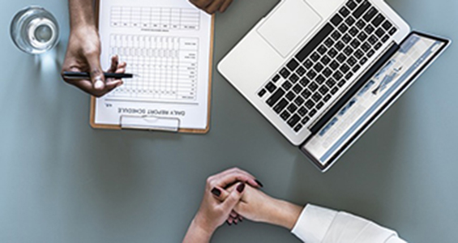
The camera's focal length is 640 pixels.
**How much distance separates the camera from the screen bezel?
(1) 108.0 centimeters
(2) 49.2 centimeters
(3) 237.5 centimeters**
(1)

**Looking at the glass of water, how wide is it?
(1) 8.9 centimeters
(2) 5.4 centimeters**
(1)

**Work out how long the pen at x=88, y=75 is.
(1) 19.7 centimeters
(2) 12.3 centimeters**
(2)

